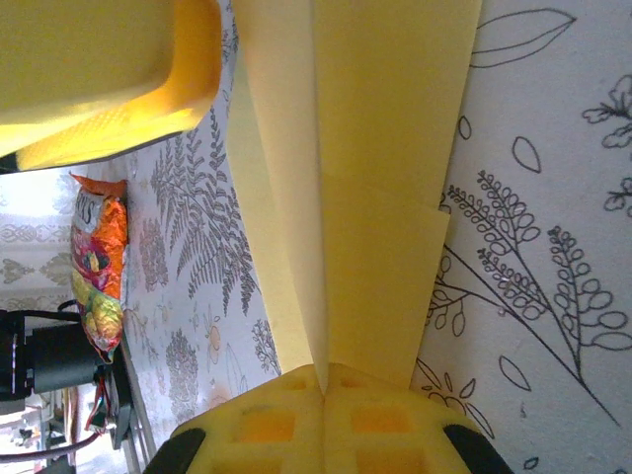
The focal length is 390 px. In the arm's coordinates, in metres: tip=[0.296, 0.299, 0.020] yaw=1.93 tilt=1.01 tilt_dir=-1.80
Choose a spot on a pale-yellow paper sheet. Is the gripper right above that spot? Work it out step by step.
Pale-yellow paper sheet: at (348, 101)
Going straight down, the gripper lands at: (352, 375)
Gap right in the image ≈ 0.005 m
Gap up in the image ≈ 0.068 m
Image right, in the arm's axes = (cos(yaw), sin(yaw)) = (cos(1.93), sin(1.93)) = (-0.352, 0.936)
Image up, in the arm's axes = (-sin(yaw), cos(yaw)) = (-0.936, -0.352)
Move = gap right · image right + gap up · image up = 0.005 · (-0.352, 0.936) + 0.068 · (-0.936, -0.352) = (-0.065, -0.019) m
Target = tip + move = (0.296, 0.299) + (-0.065, -0.019) = (0.231, 0.280) m
Distance to move = √((-0.065)² + (-0.019)²) = 0.068 m
Lined up (within 0.02 m)? 0.068 ≥ 0.02, so no
